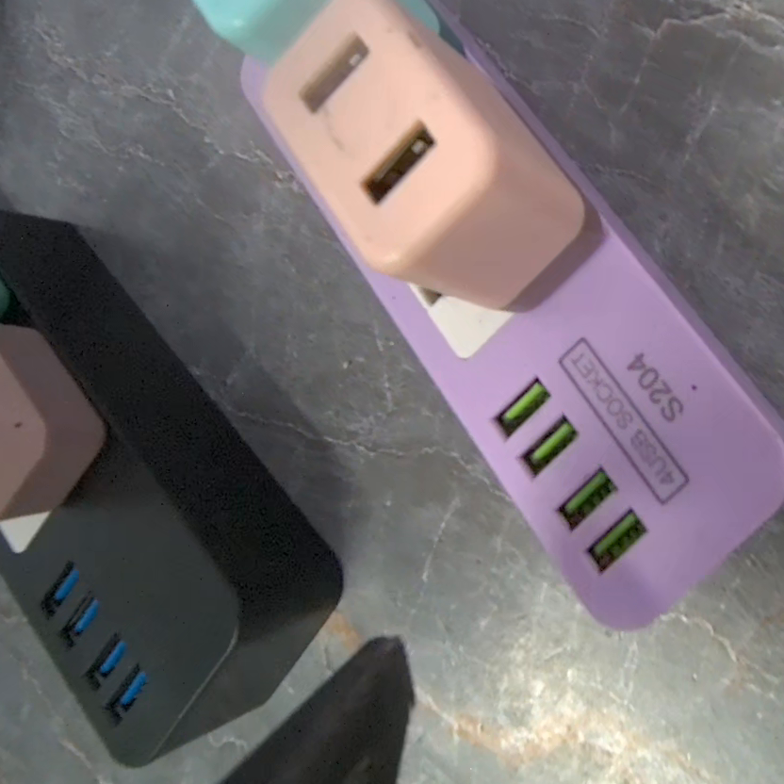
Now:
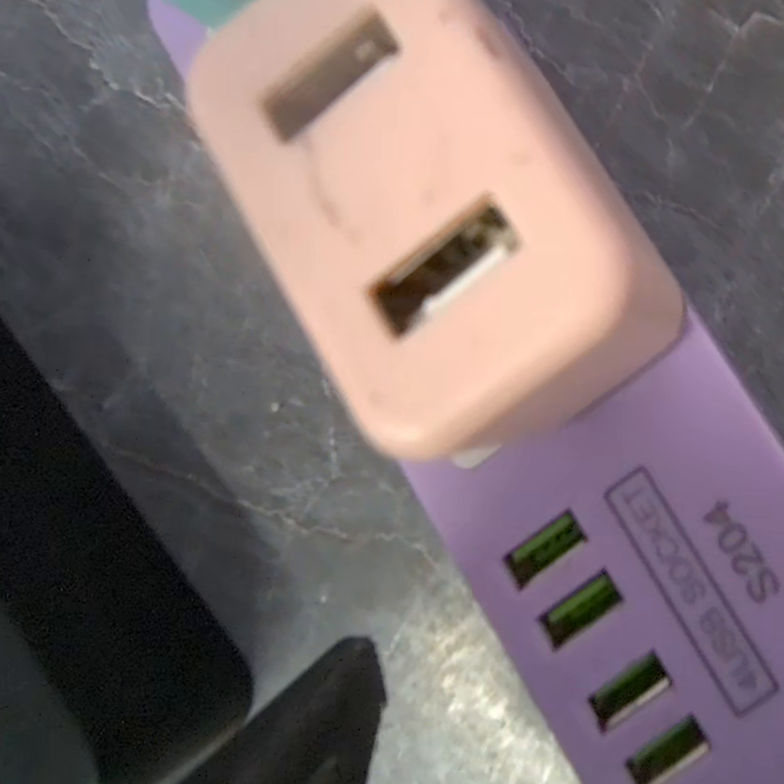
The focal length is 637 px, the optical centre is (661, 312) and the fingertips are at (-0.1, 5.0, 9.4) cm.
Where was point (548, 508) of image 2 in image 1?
[522, 377]
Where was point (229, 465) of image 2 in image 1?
[316, 412]
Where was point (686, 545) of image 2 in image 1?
[617, 388]
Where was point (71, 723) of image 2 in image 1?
[221, 580]
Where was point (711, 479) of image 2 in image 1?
[631, 338]
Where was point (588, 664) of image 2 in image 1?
[557, 485]
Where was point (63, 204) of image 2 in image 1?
[192, 241]
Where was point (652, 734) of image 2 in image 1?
[605, 527]
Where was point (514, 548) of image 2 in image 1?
[502, 411]
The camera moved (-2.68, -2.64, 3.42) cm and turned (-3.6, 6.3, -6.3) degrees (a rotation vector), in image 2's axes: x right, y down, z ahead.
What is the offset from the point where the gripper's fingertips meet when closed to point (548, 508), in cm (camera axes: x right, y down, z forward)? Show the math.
In image 1: (522, 377)
Lens distortion: small
Corrected for the turn = (522, 377) rotated by (3.6, -6.3, 6.3) degrees = (443, 318)
Disparity in y = 318 − 508 = -190 px
Pixels from centre = 318 − 312 = 6 px
Depth = (focal length × move down − pixels from centre × move ahead) / disparity = (637 × (-2.64) − 6 × 3.42) / (-190) = (-1681.68 − 20.52) / (-190) = -1702.2 / (-190) = 9.0 cm
Right of the camera ≈ -1.6 cm
Down from the camera ≈ 2.6 cm
From the fingertips = (right, down, depth) − fingertips = (-1.6, 2.6, 9.0) − (-0.1, 5.0, 9.4) = (-1.5, -2.4, -0.4) cm
Between the fingers? no
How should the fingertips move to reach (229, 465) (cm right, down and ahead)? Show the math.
In image 1: (316, 412)
Lens distortion: small
Corrected for the turn = (316, 412) rotated by (3.6, -6.3, 6.3) degrees = (214, 332)
Disparity in y = 332 − 465 = -133 px
Pixels from centre = 332 − 312 = 20 px
Depth = (focal length × move down − pixels from centre × move ahead) / disparity = (637 × (-2.64) − 20 × 3.42) / (-133) = (-1681.68 − 68.4) / (-133) = -1750.08 / (-133) = 13.2 cm
Right of the camera ≈ -9.0 cm
Down from the camera ≈ 3.0 cm
From the fingertips = (right, down, depth) − fingertips = (-9.0, 3.0, 13.2) − (-0.1, 5.0, 9.4) = (-8.9, -2.0, 3.8) cm
Between the fingers? no
